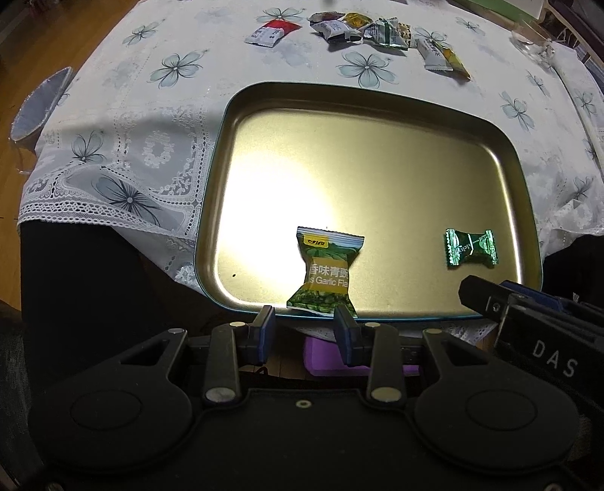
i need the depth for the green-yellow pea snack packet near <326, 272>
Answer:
20.1 cm
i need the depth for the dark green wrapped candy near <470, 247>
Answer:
22.3 cm
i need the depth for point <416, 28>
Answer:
34.5 cm
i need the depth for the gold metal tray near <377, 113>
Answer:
26.3 cm
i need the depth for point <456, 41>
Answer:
34.5 cm
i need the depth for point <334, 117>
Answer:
26.5 cm
